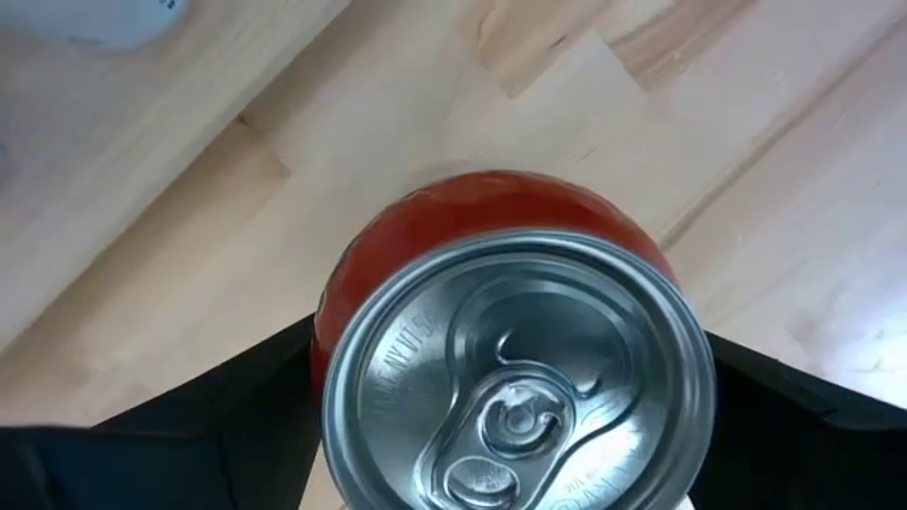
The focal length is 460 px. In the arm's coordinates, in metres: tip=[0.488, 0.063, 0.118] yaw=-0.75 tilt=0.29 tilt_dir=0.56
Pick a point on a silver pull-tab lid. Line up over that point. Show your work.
Silver pull-tab lid: at (513, 371)
Spot straight below the gripper: (491, 333)
Offset right in the image: about -0.002 m
Offset up in the image: about 0.002 m
Image right, in the arm's axes = (cos(yaw), sin(yaw)) = (cos(-0.75), sin(-0.75)) = (0.732, -0.682)
Image up, in the arm's axes = (-sin(yaw), cos(yaw)) = (0.682, 0.732)
Move = offset right * image right + offset up * image up = -0.002 * (0.732, -0.682) + 0.002 * (0.682, 0.732) = (0.000, 0.003) m
New position = tip + move = (0.488, 0.063) + (0.000, 0.003) = (0.488, 0.066) m
Length of the move = sqrt(0.000^2 + 0.003^2) = 0.003 m
Already lined up (within 0.02 m)? 0.003 < 0.02, so yes
